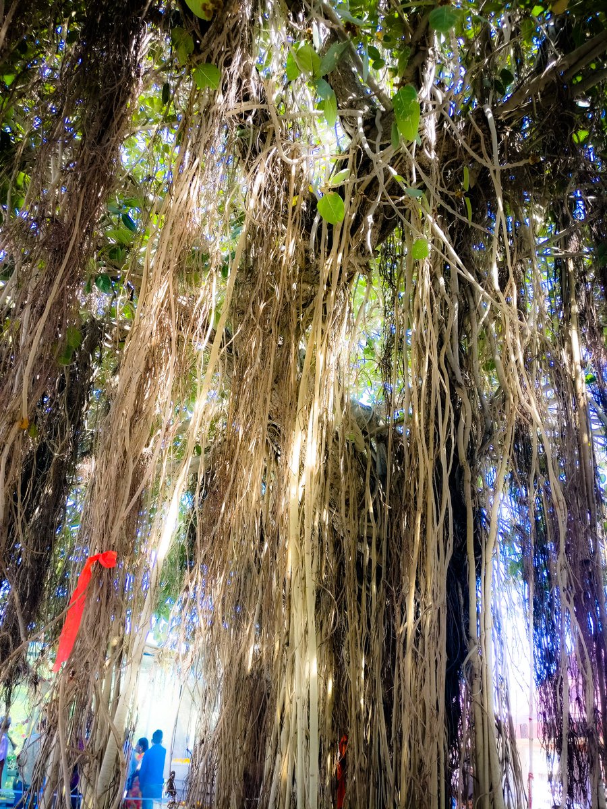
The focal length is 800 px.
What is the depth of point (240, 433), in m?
2.690
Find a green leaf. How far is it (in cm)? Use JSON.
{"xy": [407, 112], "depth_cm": 245.9}
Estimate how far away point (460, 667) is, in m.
2.855
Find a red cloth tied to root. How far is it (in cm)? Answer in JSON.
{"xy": [78, 606], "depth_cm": 209.4}
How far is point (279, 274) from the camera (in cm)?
287.6
